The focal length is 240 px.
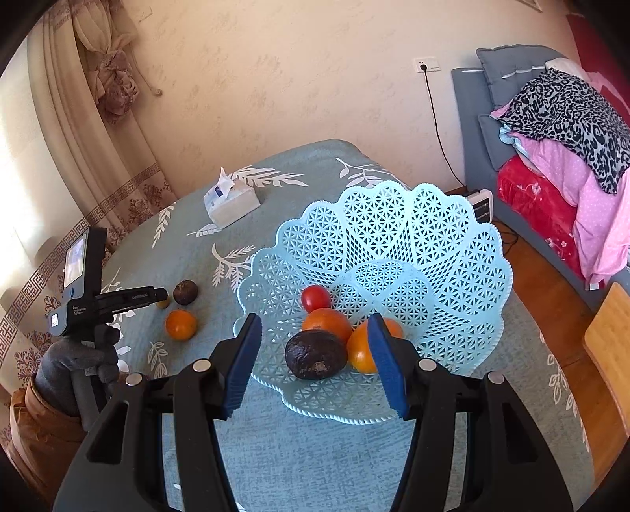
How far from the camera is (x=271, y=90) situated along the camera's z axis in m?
0.936

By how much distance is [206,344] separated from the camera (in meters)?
0.239

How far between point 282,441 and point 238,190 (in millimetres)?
393

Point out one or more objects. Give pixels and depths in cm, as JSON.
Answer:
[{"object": "dark avocado", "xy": [315, 353], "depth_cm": 14.2}, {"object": "red tomato", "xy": [315, 297], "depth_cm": 21.1}, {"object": "light blue lattice basket", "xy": [452, 252], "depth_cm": 18.5}, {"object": "orange", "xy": [180, 324], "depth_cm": 24.5}]

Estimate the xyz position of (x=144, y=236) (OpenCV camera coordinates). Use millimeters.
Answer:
(-471, -62, 563)

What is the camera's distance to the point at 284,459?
0.128m

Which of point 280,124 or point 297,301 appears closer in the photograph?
point 297,301

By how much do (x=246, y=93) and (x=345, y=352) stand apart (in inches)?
46.94

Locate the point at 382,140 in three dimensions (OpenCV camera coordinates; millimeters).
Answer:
(375, -632, 1155)

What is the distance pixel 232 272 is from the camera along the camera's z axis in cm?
31.8

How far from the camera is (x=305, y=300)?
0.213m

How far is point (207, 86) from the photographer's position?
86.3cm

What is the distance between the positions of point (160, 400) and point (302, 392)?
0.319 ft

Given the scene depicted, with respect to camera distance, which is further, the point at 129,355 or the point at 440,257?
the point at 129,355

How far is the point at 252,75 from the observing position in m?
0.875

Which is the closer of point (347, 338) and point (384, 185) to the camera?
point (347, 338)

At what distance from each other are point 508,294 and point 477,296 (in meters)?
0.036

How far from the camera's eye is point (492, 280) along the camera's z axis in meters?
0.132
